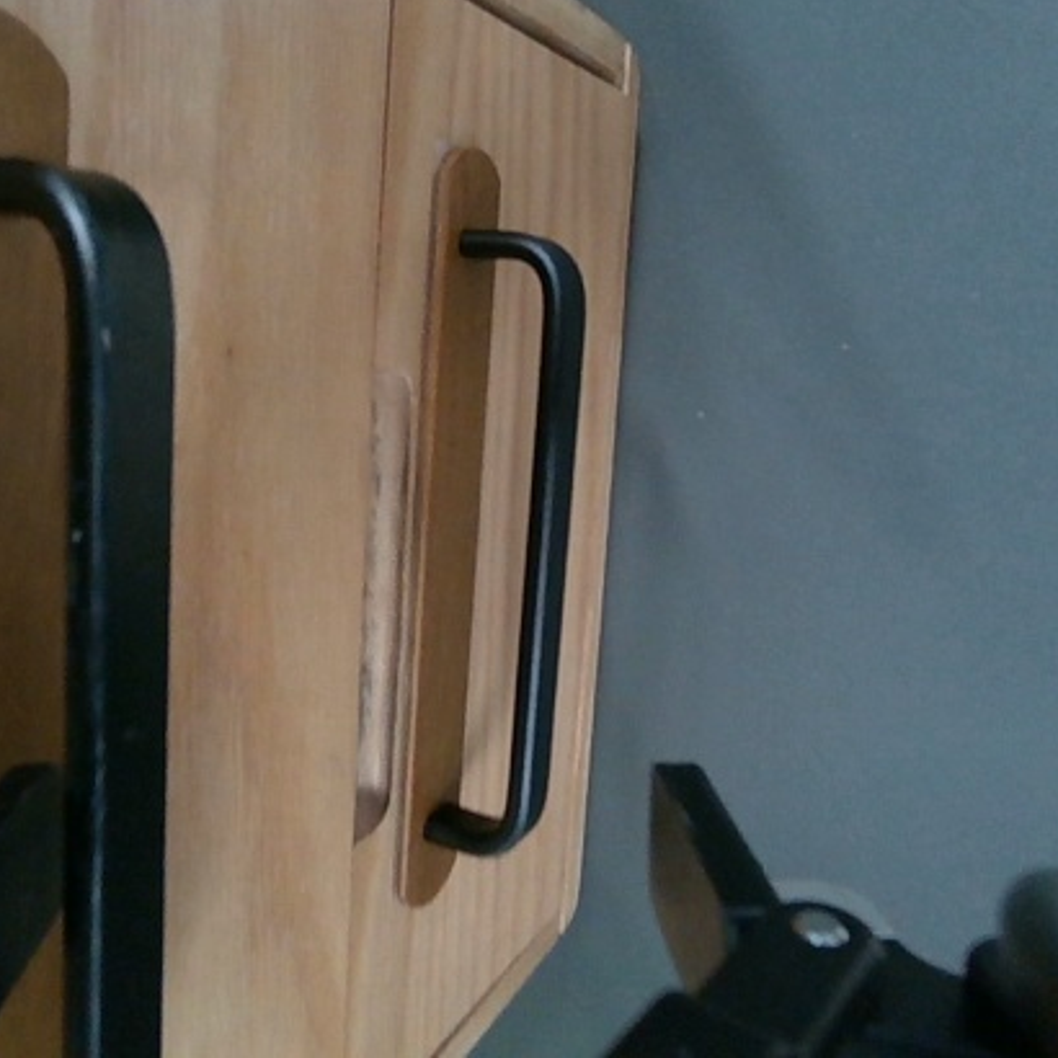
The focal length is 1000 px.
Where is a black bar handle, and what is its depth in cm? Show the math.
Position in the image: (119, 295)
Endpoints: (48, 165), (162, 983)
Apparent size = √((162 - 48)² + (983 - 165)²) = 826 px
Actual size ≈ 11.6 cm
Distance = focal length · actual size / apparent size = 1000 · 11.6 / 826 = 14.0 cm
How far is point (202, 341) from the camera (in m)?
0.190
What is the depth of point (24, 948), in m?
0.125
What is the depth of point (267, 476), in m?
0.211
